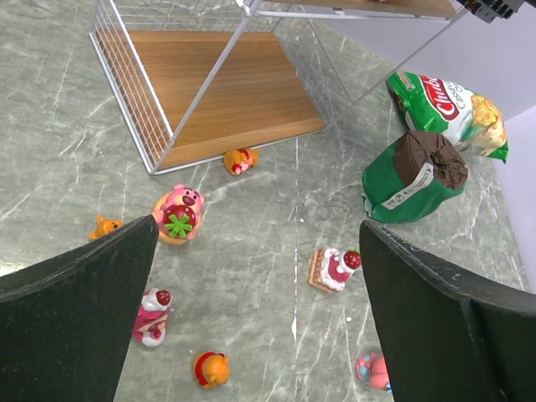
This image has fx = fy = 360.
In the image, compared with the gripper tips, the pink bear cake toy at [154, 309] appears lower.
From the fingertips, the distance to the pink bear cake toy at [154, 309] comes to 0.193 metres.
